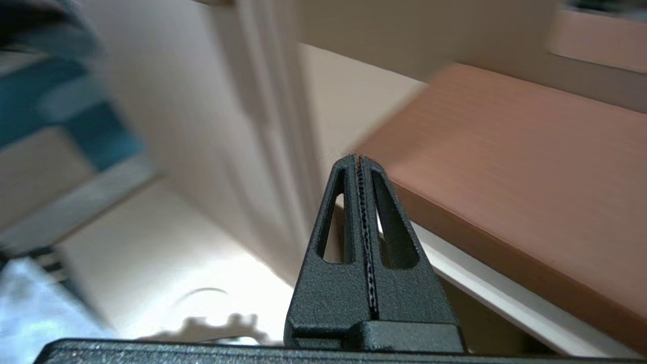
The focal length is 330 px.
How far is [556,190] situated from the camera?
0.513m

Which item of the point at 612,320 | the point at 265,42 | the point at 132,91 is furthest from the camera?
the point at 132,91

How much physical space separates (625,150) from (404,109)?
1.271ft

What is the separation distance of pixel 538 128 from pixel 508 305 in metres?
0.334

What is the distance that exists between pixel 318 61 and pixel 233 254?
70.2 centimetres

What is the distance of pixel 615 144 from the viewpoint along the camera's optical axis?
0.560m

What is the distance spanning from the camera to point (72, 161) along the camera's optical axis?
1.546m

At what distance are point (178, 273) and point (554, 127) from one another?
112.8 centimetres

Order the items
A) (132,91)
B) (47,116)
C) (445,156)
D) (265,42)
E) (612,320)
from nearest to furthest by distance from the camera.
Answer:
(265,42) → (612,320) → (445,156) → (132,91) → (47,116)

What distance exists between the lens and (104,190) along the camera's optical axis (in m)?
1.386

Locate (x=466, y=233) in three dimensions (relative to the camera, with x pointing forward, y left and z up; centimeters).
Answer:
(52.5, -23.1, -8.1)

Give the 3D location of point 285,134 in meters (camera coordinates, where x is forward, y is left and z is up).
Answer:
(0.432, 0.051, 0.065)

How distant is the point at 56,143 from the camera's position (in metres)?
1.667

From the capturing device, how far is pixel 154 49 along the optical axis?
0.603 metres

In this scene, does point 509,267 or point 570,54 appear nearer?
point 509,267

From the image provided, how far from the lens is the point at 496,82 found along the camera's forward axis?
712 mm

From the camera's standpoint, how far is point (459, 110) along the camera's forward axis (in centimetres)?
66.8

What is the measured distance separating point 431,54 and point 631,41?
1.298 feet

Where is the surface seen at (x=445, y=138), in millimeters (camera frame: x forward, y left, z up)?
(621, -233, 85)

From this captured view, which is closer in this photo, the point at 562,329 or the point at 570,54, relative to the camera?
the point at 562,329

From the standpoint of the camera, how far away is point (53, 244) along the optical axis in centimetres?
124.9

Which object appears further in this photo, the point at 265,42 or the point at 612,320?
the point at 612,320

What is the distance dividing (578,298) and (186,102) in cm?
73.4
